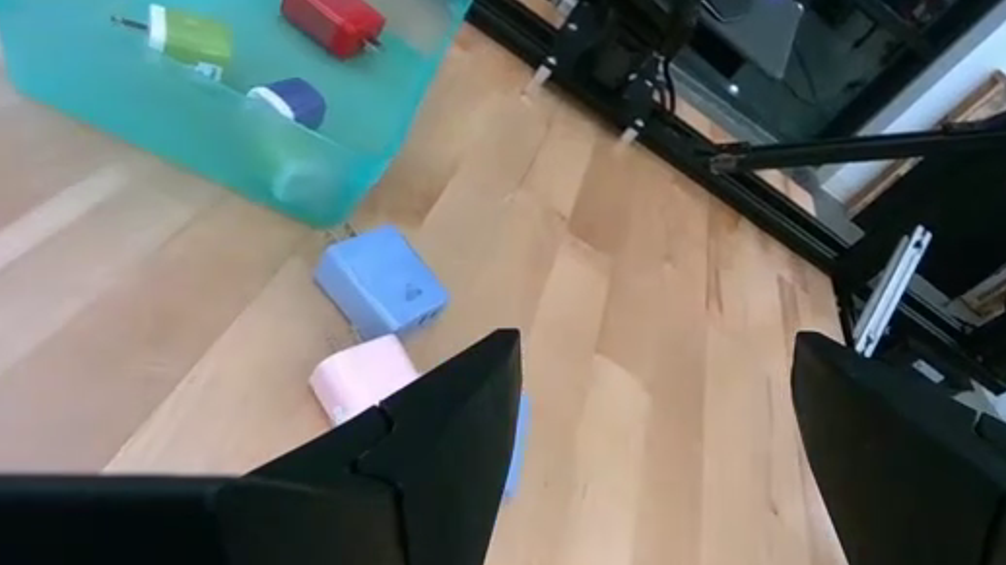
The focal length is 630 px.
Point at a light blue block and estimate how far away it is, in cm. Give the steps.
Location: (377, 280)
Opposite edges: (345, 241), (414, 327)
Size in the image = sqrt((414 - 345)^2 + (327 - 241)^2) = 110 px
True size ≈ 5.8 cm
Depth = focal length * true size / size in the image = 630 * 5.8 / 110 = 33.2 cm
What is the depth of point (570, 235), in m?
0.491
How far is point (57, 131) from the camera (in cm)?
30.1
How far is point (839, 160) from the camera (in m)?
0.644
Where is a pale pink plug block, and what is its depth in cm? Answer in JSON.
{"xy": [368, 369], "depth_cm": 29.0}
